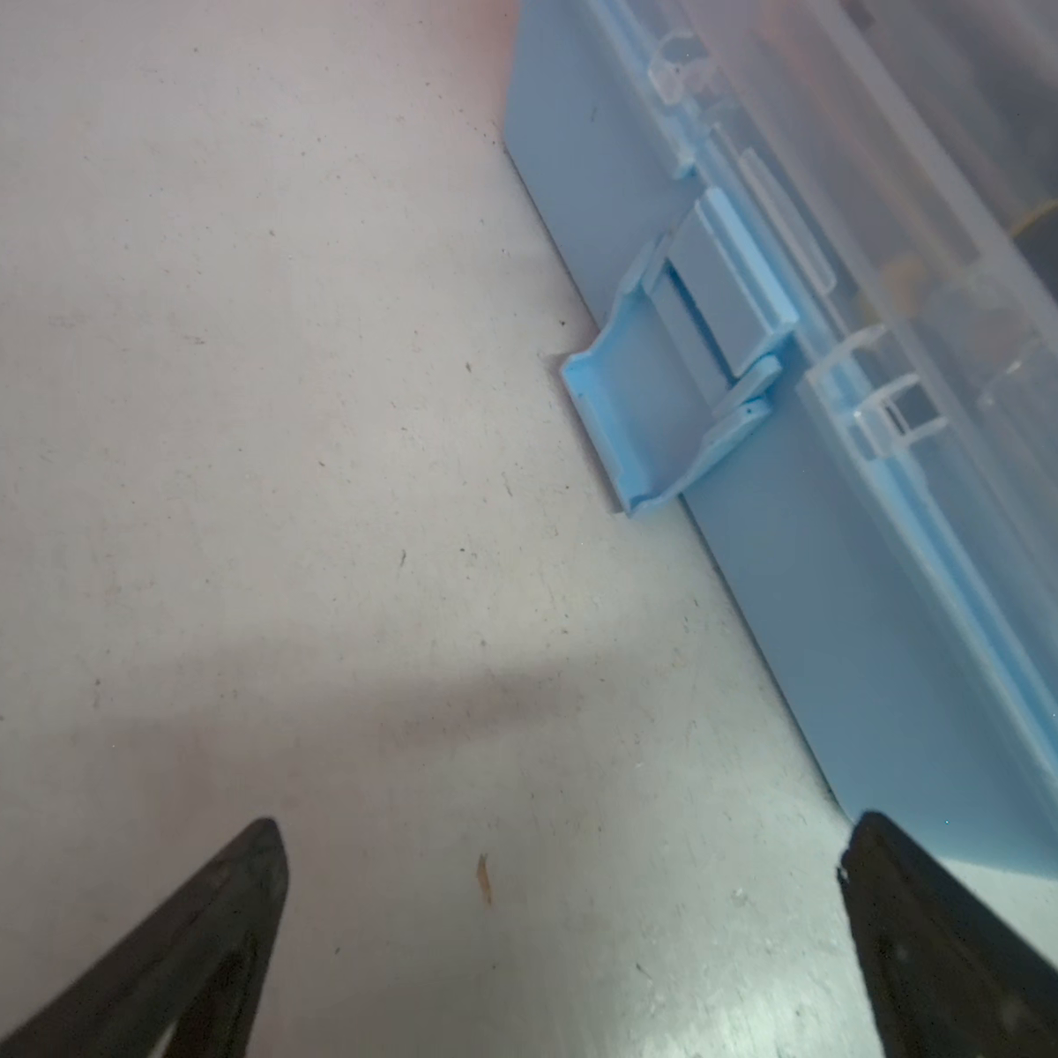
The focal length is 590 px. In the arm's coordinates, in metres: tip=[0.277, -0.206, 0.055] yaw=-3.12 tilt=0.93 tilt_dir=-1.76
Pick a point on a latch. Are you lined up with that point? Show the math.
Latch: at (673, 383)
Going straight down, the gripper lands at: (500, 849)
Offset right in the image: about 0.034 m
Offset up in the image: about 0.099 m
Image right, in the arm's axes = (cos(yaw), sin(yaw)) = (cos(-3.12), sin(-3.12)) = (-1.000, -0.022)
Image up, in the arm's axes = (-sin(yaw), cos(yaw)) = (0.022, -1.000)
Move = offset right * image right + offset up * image up = 0.034 * (-1.000, -0.022) + 0.099 * (0.022, -1.000) = (-0.032, -0.100) m
Goal = tip + move = (0.277, -0.206) + (-0.032, -0.100) = (0.245, -0.306) m
Length of the move = sqrt((-0.032)^2 + (-0.100)^2) = 0.105 m
Lined up (within 0.02 m)? 0.105 >= 0.02, so no
